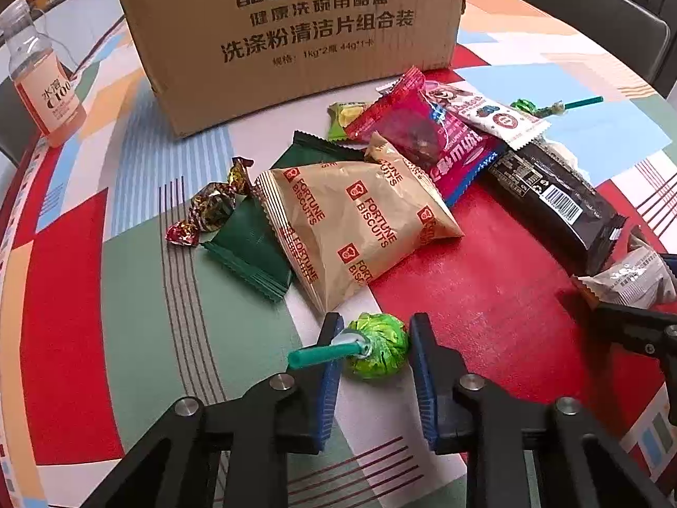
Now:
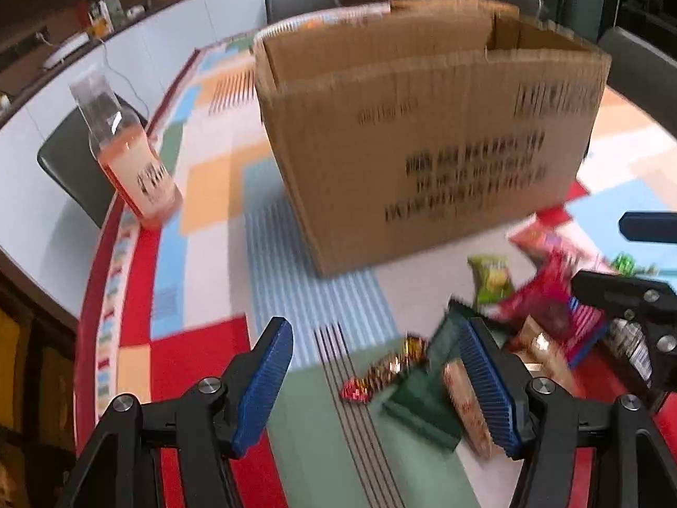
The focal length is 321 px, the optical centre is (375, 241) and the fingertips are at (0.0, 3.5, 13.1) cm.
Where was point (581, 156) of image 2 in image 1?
[459, 8]
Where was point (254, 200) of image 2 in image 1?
[142, 99]
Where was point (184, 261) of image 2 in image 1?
[74, 161]
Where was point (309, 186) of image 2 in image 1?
[150, 36]
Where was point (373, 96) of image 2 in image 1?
out of view
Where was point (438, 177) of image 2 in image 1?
[274, 12]
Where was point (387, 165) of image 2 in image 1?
[218, 2]
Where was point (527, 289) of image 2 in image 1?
[377, 108]
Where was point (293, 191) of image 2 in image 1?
[139, 48]
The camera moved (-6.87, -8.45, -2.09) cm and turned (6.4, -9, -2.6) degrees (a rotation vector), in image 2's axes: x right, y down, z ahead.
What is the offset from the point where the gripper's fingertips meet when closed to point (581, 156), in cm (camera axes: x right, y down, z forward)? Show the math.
Same point in image 1: (459, 8)
Lens distortion: too large to triangulate
Depth ≈ 21.8 cm
Right of the camera ≈ 17.0 cm
Down from the camera ≈ -7.0 cm
Offset = (right, down, depth) − fingertips = (17.0, -7.0, 21.8) − (0.0, 3.5, 13.1) = (17.0, -10.5, 8.7) cm
Would closing now pinch that exact spot? no
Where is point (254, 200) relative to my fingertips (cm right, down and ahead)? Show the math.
Same point in image 1: (142, 99)
Lens distortion: too large to triangulate
Depth ≈ 31.1 cm
Right of the camera ≈ -12.4 cm
Down from the camera ≈ -4.2 cm
Offset = (right, down, depth) − fingertips = (-12.4, -4.2, 31.1) − (0.0, 3.5, 13.1) = (-12.4, -7.7, 18.0) cm
Would closing now pinch that exact spot? no
